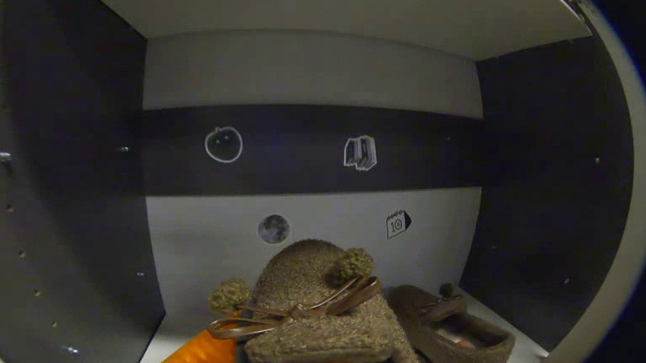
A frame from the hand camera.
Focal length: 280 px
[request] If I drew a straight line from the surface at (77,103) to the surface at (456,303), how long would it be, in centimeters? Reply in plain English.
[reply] Straight line: 42.2 cm.
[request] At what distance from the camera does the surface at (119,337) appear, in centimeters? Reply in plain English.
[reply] 16.2 cm, roughly.
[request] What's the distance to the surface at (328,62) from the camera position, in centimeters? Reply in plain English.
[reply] It's about 29.7 cm away.
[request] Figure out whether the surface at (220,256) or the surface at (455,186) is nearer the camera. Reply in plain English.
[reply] The surface at (220,256).
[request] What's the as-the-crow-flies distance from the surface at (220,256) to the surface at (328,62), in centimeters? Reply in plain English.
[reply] They're about 30.0 cm apart.
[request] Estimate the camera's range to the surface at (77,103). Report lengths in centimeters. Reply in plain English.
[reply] Looks like 13.1 cm.
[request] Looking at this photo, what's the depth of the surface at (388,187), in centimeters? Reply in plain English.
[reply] Its depth is about 33.6 cm.
